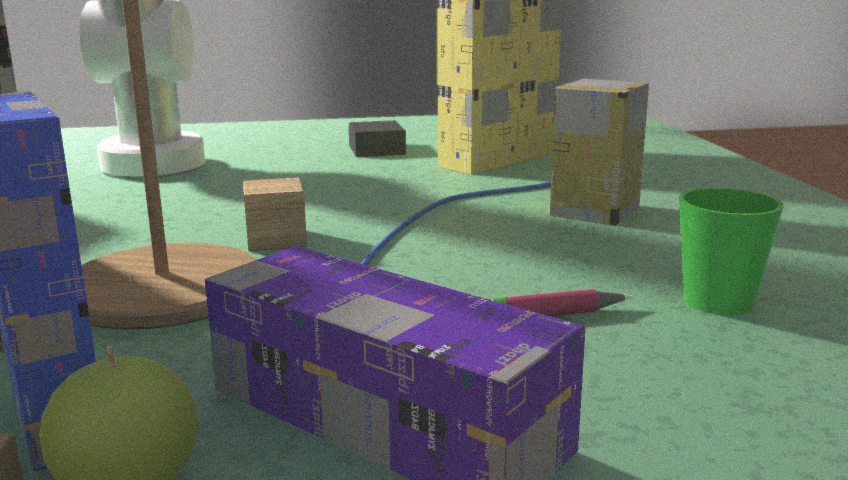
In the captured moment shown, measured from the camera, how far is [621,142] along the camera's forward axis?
756 mm

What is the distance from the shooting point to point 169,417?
37.0cm

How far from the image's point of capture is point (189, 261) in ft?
2.16

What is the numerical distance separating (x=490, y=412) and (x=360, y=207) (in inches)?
20.18

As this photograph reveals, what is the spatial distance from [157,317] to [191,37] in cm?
54.9

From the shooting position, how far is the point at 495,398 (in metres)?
0.35

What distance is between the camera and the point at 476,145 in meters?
0.97

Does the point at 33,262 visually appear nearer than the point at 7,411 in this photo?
Yes

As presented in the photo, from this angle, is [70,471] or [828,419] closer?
[70,471]

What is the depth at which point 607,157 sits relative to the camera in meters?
0.77

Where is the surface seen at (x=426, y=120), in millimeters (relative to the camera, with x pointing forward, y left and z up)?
(1312, -4, 191)

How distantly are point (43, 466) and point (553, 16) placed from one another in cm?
79.6

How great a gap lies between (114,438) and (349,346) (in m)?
0.11

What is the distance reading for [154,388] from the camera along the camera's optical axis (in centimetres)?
37.2

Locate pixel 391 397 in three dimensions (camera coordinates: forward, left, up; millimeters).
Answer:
(394, 16, -76)

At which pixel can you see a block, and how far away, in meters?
[275, 214], 0.717 meters

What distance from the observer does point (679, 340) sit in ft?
1.79

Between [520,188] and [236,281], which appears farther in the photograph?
[520,188]
